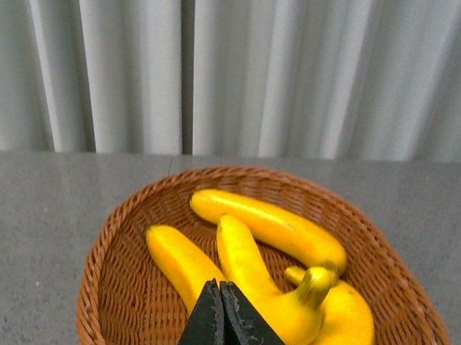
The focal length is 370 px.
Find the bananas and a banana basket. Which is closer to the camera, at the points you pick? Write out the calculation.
Bananas: at (273, 224), depth ≈ 38.3 cm
Banana basket: at (101, 322), depth ≈ 26.3 cm
Comparison: 26.3 < 38.3
Answer: banana basket
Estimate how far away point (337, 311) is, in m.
0.282
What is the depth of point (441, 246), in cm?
42.1
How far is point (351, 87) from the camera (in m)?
0.568
